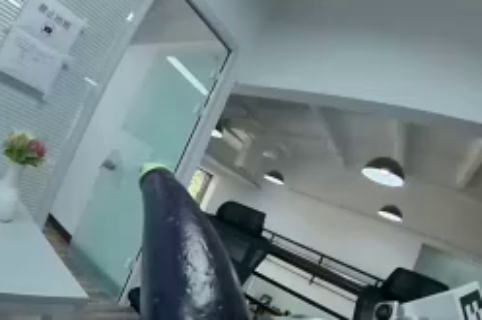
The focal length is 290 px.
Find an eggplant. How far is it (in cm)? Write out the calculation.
Pixel: (189, 295)
Edge pixels: (140, 296), (241, 292)
Apparent size = √((241 − 140)² + (296 − 292)²) = 101 px
Actual size ≈ 4.2 cm
Distance = focal length × actual size / apparent size = 290 × 4.2 / 101 = 12.1 cm
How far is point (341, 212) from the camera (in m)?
6.23
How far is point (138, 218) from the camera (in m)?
2.43
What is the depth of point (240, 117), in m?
6.02
